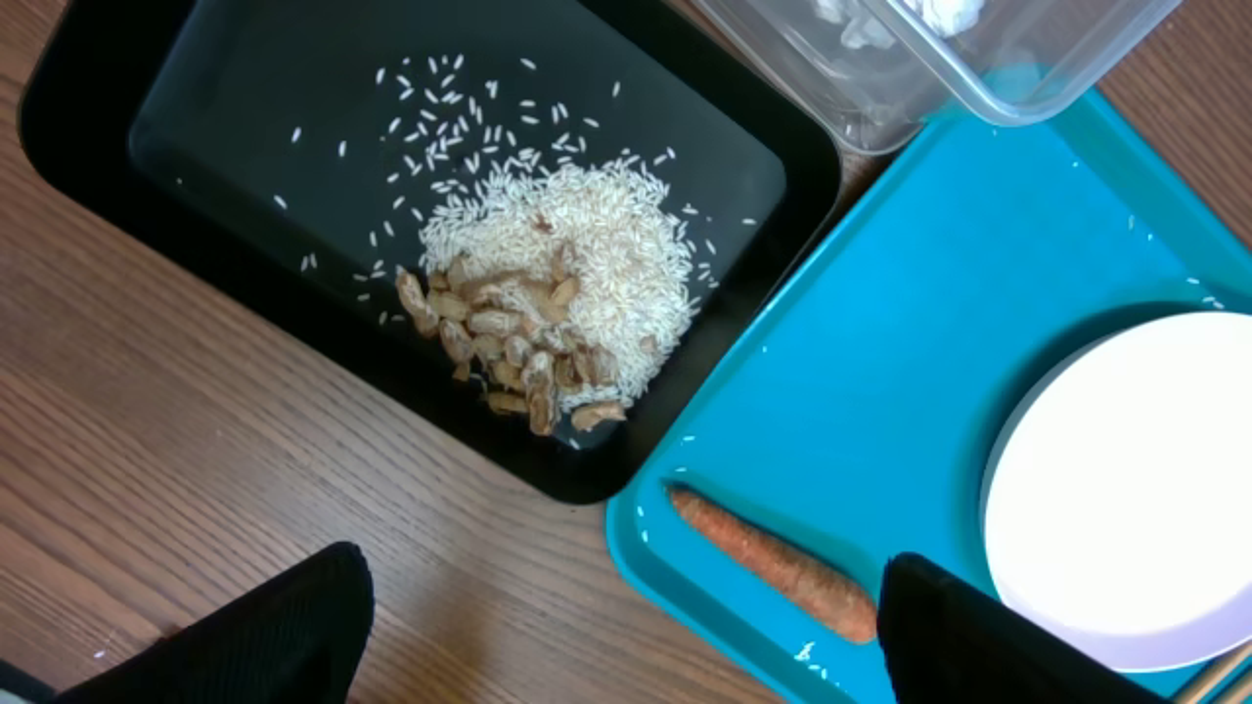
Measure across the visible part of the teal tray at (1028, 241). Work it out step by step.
Real size ≈ 30.5 cm
Edge pixels: (706, 639), (1150, 151)
Size in the image = √((1150 - 706)² + (639 - 151)²) = 660 px
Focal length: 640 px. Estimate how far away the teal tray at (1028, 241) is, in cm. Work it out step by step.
Depth = focal length × real size / size in the image = 640 × 30.5 / 660 = 29.6 cm
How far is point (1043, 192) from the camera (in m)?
0.29
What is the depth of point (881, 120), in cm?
27.5
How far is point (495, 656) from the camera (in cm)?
33.2
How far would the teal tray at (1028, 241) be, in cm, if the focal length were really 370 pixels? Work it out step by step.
Depth = focal length × real size / size in the image = 370 × 30.5 / 660 = 17.1 cm
